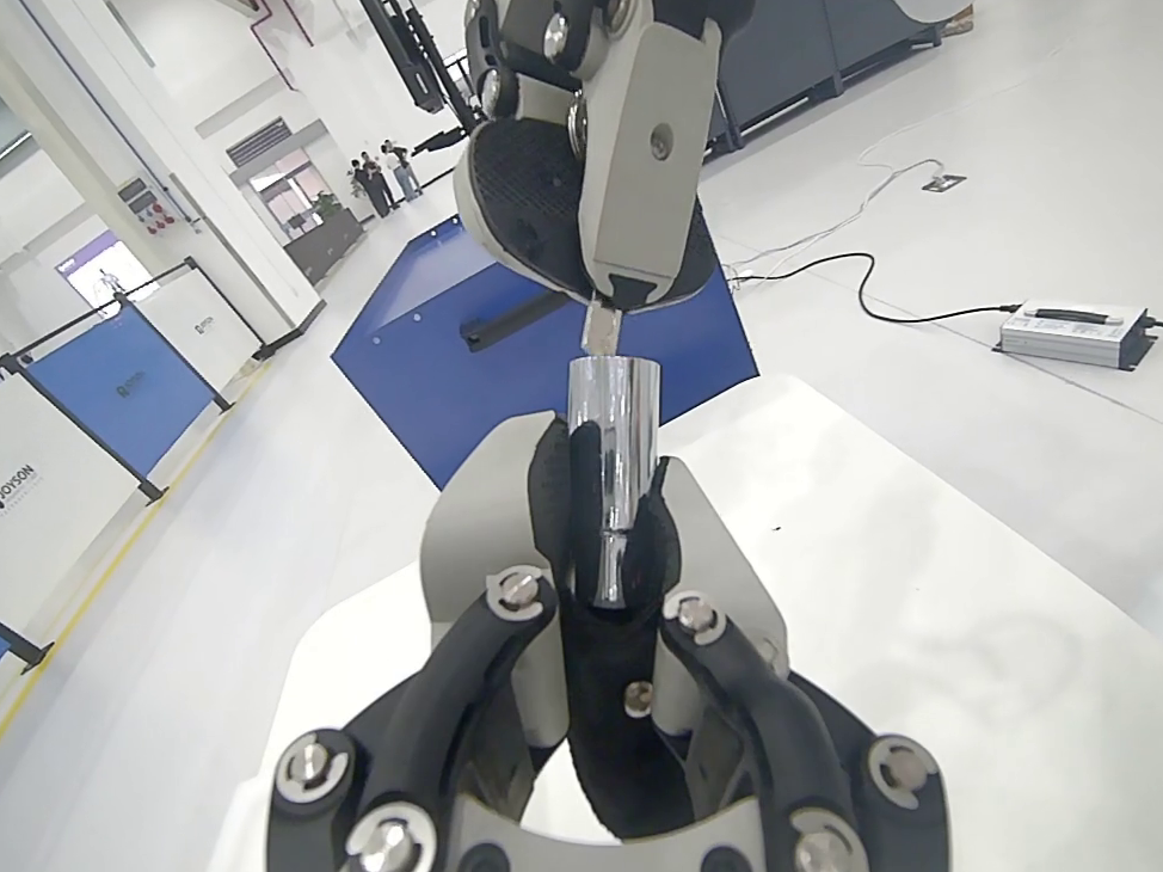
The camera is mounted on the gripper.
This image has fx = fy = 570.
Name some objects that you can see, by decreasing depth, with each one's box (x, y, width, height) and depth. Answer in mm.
- white barrier panel: [137, 270, 123, 119], 4937 mm
- blue barrier panel: [26, 306, 188, 171], 3930 mm
- blue barrier panel: [333, 217, 424, 270], 599 mm

